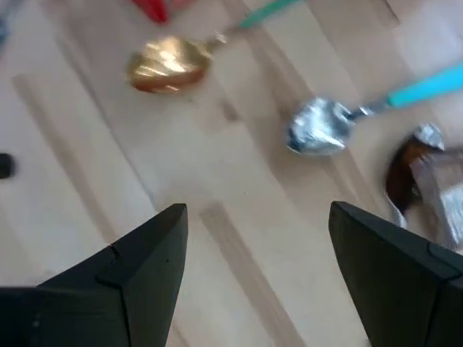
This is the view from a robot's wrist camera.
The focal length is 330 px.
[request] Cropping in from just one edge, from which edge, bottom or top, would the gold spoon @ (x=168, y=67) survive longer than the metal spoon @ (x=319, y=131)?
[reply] Bottom
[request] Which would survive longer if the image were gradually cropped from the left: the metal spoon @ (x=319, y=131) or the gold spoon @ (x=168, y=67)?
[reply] The metal spoon
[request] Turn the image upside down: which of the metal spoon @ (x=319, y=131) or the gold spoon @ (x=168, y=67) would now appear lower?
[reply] The gold spoon
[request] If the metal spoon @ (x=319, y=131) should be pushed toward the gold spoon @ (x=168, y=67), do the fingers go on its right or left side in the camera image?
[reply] Right
